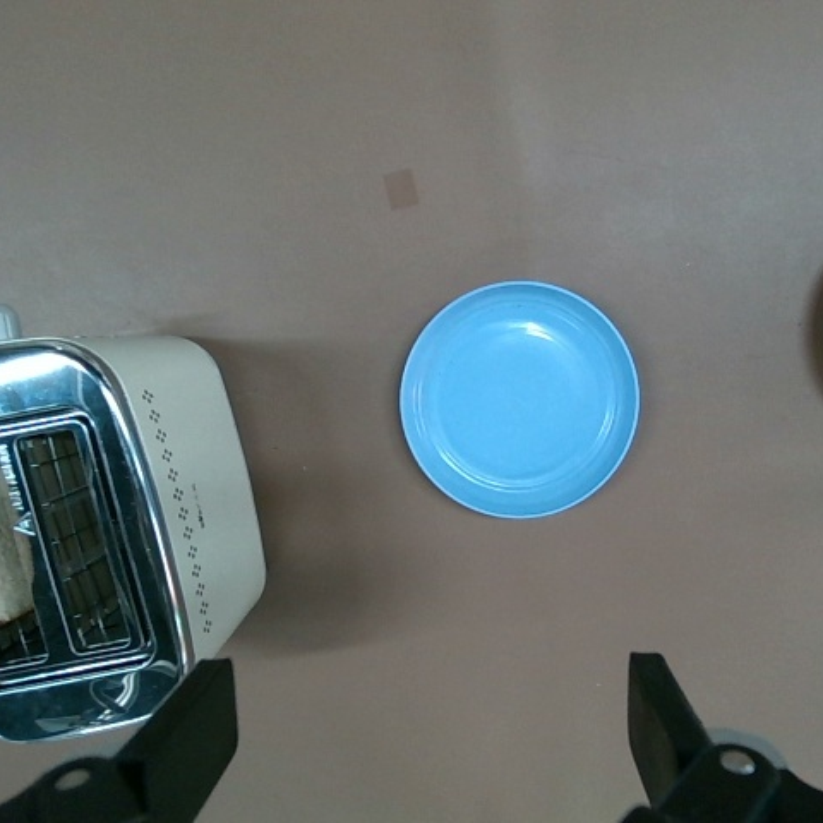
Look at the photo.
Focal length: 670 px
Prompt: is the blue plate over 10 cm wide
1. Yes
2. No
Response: 1. Yes

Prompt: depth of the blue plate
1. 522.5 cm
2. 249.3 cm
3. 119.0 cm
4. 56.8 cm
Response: 4. 56.8 cm

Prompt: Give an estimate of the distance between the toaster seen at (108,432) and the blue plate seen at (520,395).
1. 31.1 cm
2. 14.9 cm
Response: 1. 31.1 cm

